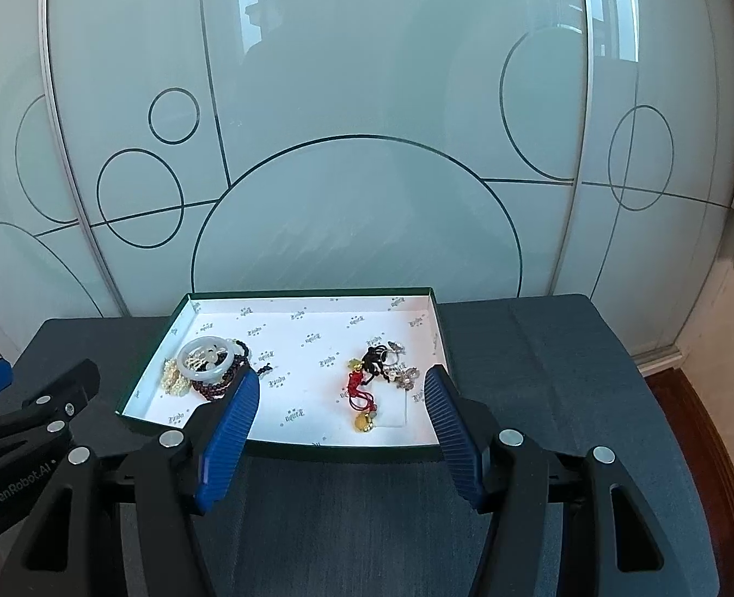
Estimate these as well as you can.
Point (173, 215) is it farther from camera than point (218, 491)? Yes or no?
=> yes
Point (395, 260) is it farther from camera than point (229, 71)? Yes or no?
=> yes
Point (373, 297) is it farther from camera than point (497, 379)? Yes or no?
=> yes
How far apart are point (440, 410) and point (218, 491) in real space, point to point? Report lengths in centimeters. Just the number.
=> 7.1
